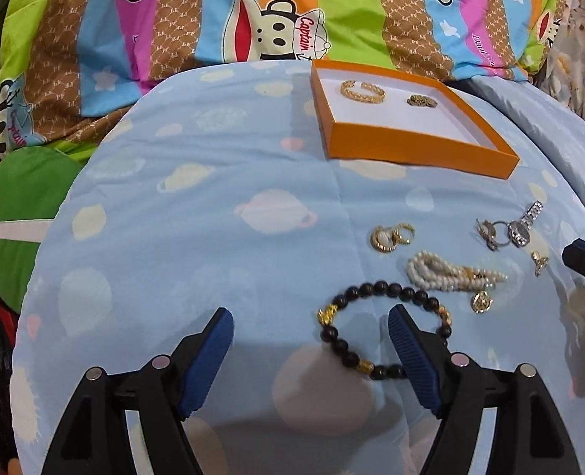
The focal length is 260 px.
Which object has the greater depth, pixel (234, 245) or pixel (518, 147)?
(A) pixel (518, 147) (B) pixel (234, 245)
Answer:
A
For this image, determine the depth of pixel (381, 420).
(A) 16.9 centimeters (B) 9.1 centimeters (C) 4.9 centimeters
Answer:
B
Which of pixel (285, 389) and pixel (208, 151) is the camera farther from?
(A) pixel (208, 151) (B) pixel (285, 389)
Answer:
A
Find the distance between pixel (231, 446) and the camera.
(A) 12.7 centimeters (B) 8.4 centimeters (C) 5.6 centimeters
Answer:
B
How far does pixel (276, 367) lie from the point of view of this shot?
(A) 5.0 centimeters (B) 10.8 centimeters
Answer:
B
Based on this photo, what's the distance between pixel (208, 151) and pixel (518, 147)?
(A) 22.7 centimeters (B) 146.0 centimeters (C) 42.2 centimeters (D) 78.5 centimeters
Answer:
C
